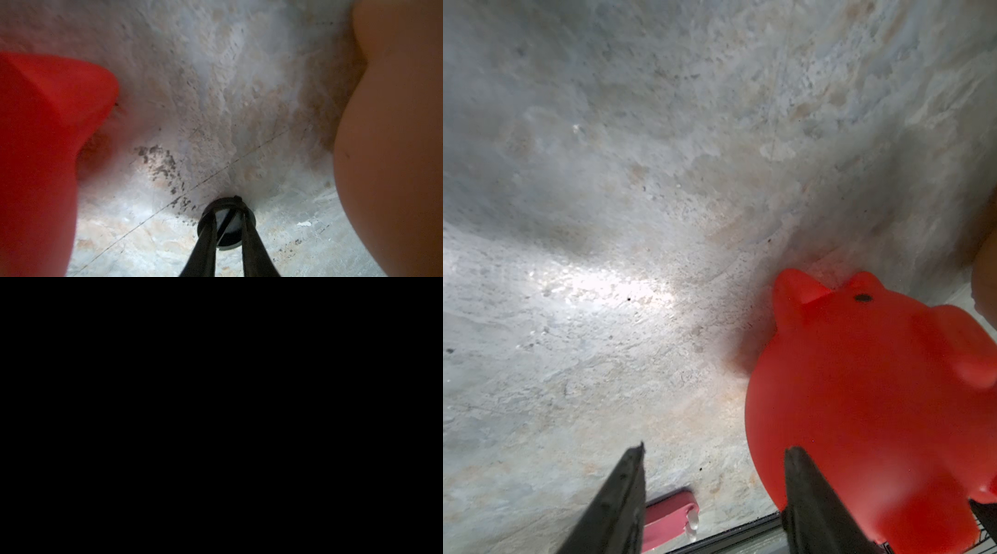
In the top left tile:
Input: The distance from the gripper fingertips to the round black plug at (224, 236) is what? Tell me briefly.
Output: About 0.9 cm.
